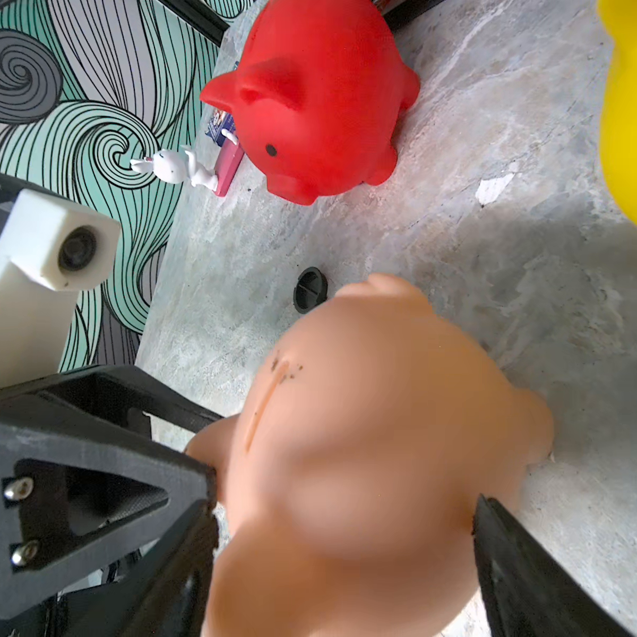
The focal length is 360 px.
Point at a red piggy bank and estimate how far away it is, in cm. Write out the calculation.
Pixel: (320, 87)
Edge pixels: (245, 151), (394, 41)
Size in pixels = sqrt((394 - 245)**2 + (151 - 41)**2) = 185 px
Actual size ~ 10.6 cm
Depth = focal length * actual size / size in pixels = 360 * 10.6 / 185 = 20.6 cm
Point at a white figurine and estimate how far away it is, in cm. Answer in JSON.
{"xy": [164, 164], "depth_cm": 41.1}
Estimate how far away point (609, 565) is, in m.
0.128
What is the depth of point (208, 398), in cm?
37.1
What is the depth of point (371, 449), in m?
0.103
